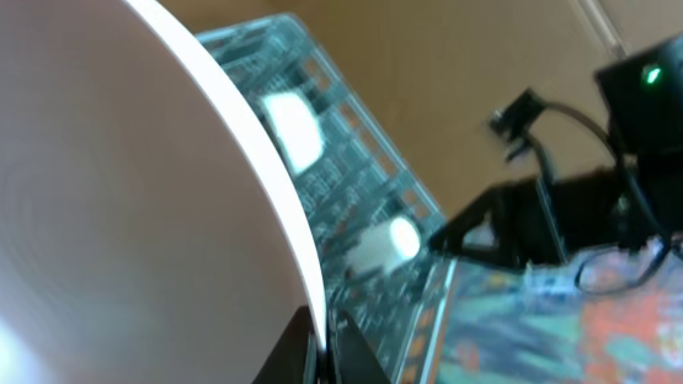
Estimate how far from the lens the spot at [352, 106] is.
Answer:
About 674 mm
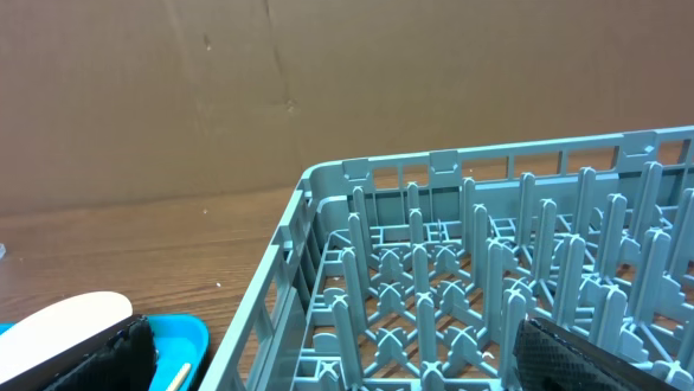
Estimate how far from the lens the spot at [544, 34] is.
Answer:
About 515 mm
